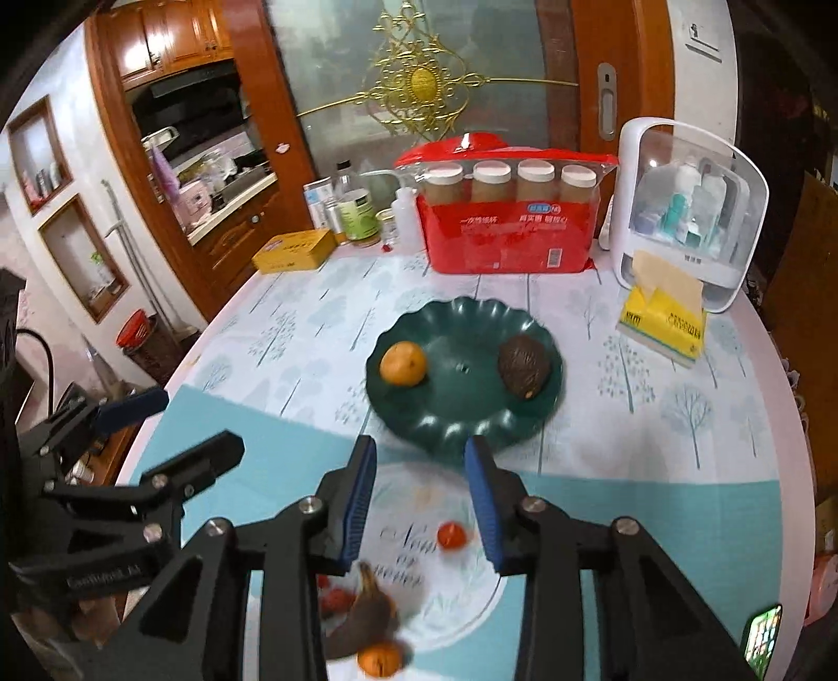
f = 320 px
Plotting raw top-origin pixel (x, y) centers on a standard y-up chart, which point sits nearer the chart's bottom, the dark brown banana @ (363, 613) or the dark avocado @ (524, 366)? the dark avocado
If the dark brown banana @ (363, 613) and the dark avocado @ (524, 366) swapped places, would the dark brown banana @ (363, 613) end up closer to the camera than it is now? no
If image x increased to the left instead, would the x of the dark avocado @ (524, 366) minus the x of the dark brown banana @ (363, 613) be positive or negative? negative
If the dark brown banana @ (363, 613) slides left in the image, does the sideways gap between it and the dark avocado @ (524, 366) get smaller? no
